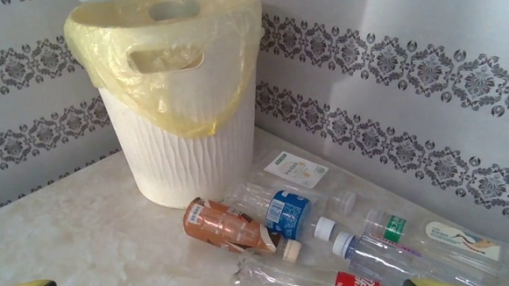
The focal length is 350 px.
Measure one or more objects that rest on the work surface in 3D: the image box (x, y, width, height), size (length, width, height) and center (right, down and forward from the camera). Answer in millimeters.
- clear plastic bottle: [225, 182, 131, 60]; [186, 74, 63]; [54, 108, 496] mm

